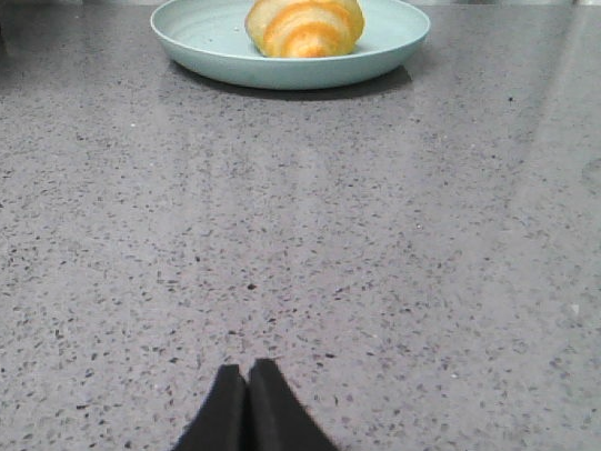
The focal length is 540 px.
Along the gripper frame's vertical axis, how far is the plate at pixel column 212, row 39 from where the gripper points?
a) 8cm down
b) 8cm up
b
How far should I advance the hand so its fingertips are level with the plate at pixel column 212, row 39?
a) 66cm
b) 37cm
b
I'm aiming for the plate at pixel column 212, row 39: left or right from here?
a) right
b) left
b
